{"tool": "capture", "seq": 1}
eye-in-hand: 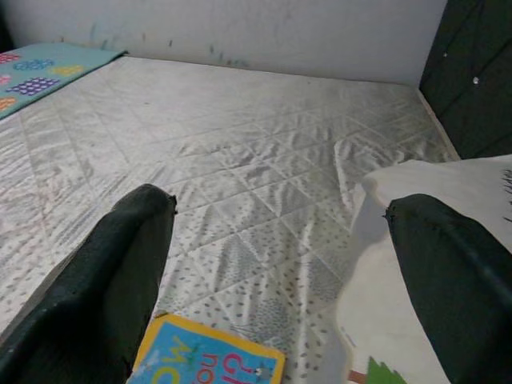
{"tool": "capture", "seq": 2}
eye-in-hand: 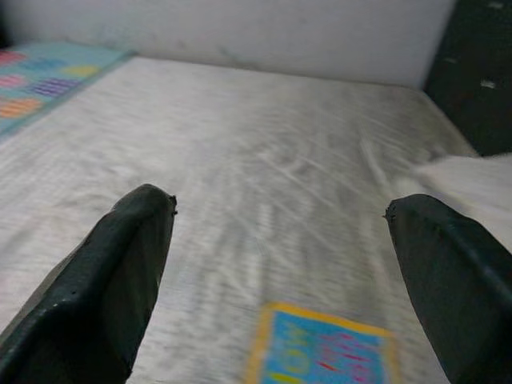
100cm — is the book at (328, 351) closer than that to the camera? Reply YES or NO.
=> YES.
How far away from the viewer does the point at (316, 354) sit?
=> 43.3cm.
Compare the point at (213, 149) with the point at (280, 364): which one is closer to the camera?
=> The point at (280, 364) is in front.
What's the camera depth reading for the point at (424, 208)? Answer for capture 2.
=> Estimated at 8.7cm.
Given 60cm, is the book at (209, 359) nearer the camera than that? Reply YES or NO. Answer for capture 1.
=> YES.
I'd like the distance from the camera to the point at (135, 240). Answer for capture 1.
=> 6.9cm.
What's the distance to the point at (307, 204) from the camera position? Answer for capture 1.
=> Looks like 66.3cm.
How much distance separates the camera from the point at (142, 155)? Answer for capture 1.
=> That's 77.8cm.
